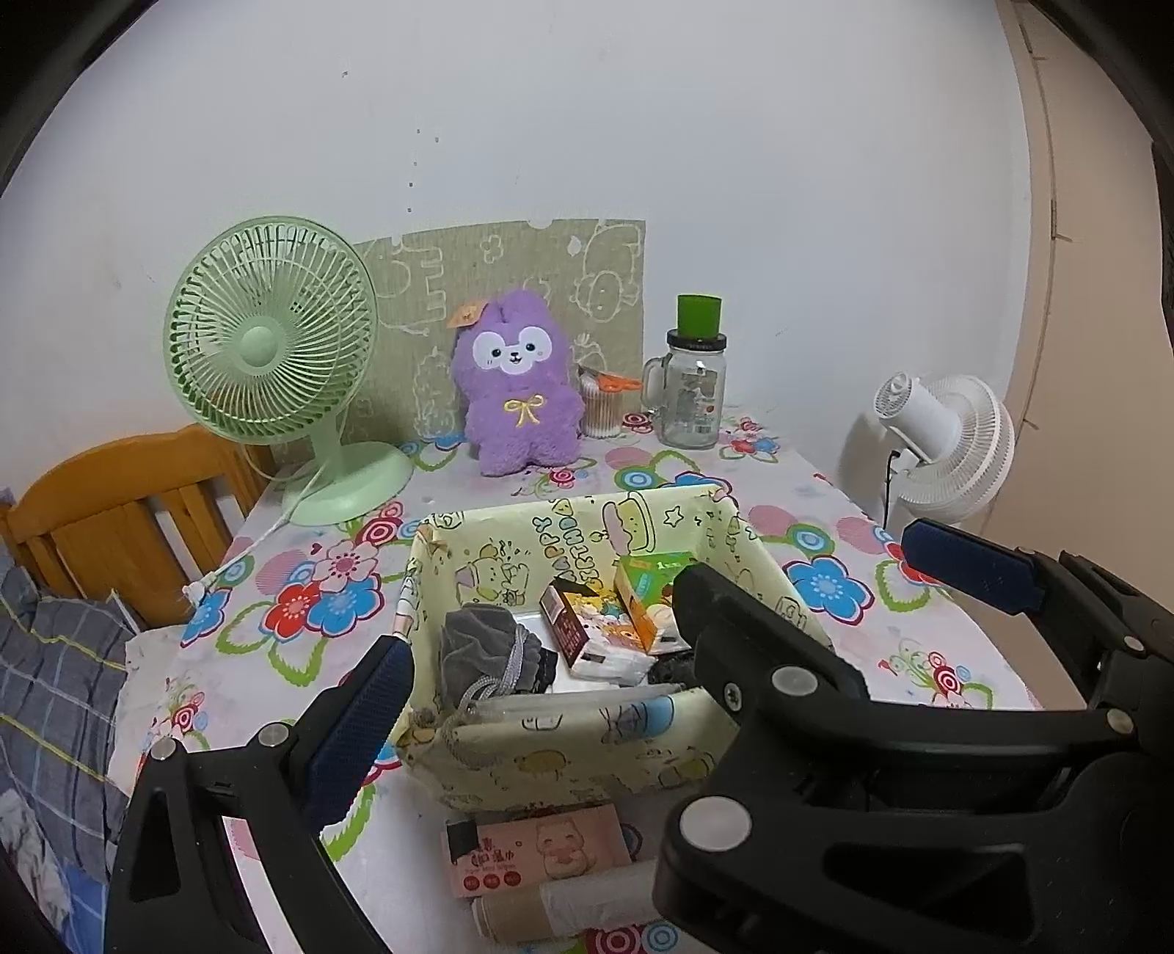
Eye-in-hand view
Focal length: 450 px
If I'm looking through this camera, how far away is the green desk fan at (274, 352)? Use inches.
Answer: roughly 11.4 in
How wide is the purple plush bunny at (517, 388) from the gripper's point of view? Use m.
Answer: roughly 0.131 m
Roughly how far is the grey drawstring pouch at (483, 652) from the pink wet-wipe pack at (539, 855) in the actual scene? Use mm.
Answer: roughly 111 mm
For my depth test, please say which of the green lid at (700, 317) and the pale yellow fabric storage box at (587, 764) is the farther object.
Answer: the green lid
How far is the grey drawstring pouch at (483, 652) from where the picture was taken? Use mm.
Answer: roughly 215 mm
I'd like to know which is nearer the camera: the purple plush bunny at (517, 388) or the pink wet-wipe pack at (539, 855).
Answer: the pink wet-wipe pack
